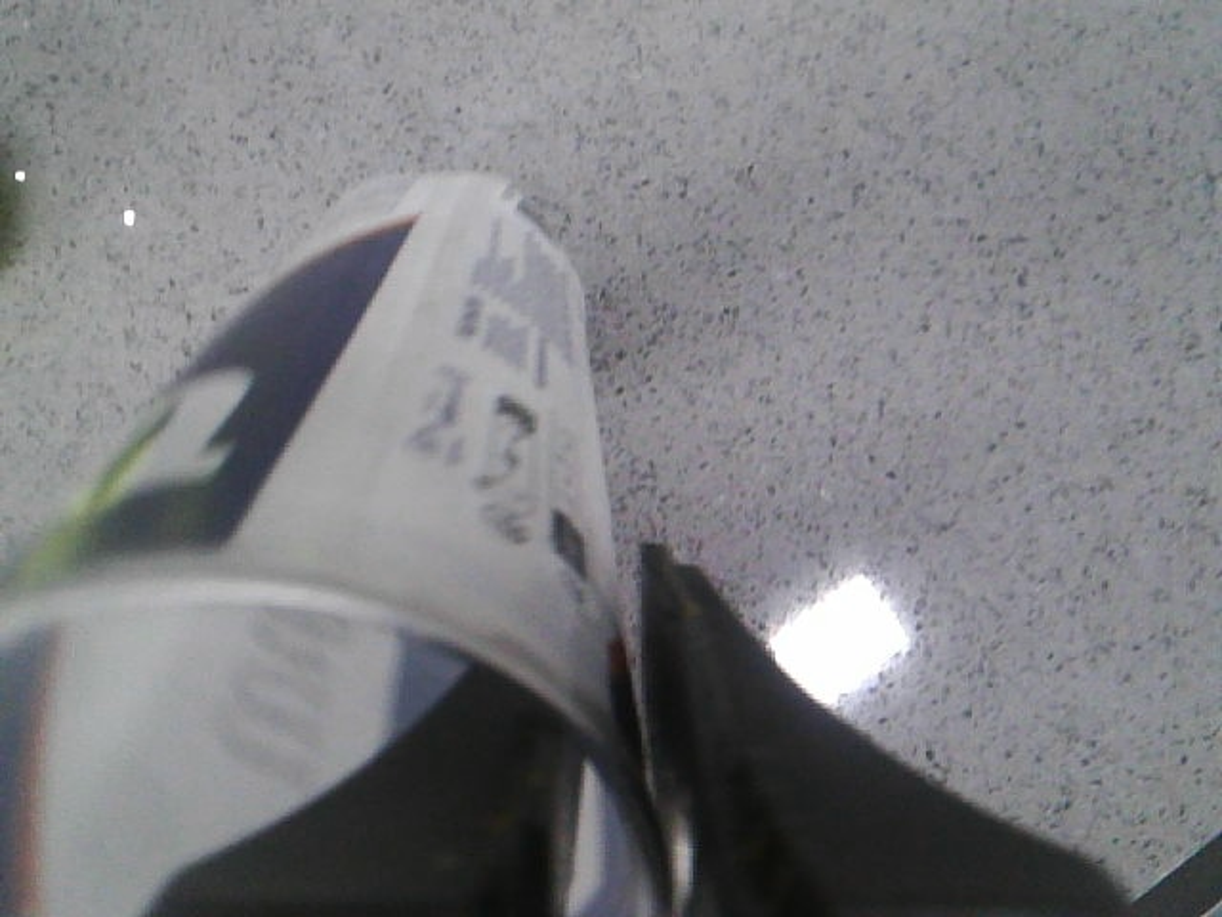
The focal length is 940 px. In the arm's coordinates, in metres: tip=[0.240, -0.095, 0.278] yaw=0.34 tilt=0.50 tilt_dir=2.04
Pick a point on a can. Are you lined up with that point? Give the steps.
Can: at (354, 516)
Where the gripper would land: (608, 688)
Gap right in the picture ≈ -0.024 m
Gap up in the picture ≈ 0.019 m
Picture right, in the arm's axes = (cos(yaw), sin(yaw)) = (cos(0.34), sin(0.34)) = (0.943, 0.333)
Picture up, in the arm's axes = (-sin(yaw), cos(yaw)) = (-0.333, 0.943)
Move = gap right × picture right + gap up × picture up = -0.024 × (0.943, 0.333) + 0.019 × (-0.333, 0.943) = (-0.029, 0.010) m
Goal = tip + move = (0.240, -0.095) + (-0.029, 0.010) = (0.211, -0.085) m
Distance to move = √((-0.029)² + 0.010²) = 0.031 m
Lined up (within 0.02 m)? 0.031 ≥ 0.02, so no
